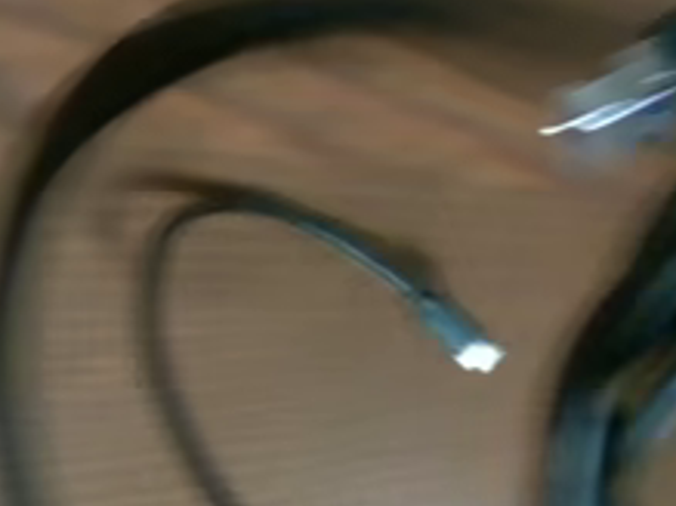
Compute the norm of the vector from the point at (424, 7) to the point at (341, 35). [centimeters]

Close to 3.2 centimeters.

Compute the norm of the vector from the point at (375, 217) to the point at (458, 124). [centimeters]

Close to 4.1 centimeters.

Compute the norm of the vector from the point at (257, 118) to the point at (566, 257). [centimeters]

Close to 15.0 centimeters.

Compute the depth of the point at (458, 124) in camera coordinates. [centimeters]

The depth is 30.9 centimeters.

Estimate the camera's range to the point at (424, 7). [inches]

11.4 inches.

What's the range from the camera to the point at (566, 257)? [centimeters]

Looks like 36.3 centimeters.

